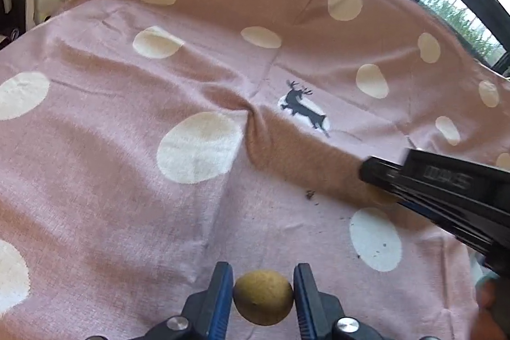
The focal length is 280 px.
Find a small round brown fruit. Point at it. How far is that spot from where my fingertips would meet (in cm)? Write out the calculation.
Where the fingertips would meet: at (266, 274), depth ~ 13.1 cm
Small round brown fruit: at (262, 297), depth ~ 11.1 cm
Forward = object depth - fingertip depth = 11.1 - 13.1 = -2.0 cm
Right of the fingertips ~ -0.1 cm
Down from the fingertips ~ 0.5 cm
Straight-line distance = sqrt(forward**2 + right**2 + down**2) = sqrt((-2.0)**2 + (-0.1)**2 + 0.5**2) = 2.1 cm
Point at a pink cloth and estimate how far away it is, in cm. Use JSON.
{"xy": [82, 186], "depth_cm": 16.1}
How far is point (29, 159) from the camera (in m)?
0.149
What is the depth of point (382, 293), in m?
0.216
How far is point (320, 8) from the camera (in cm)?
40.2
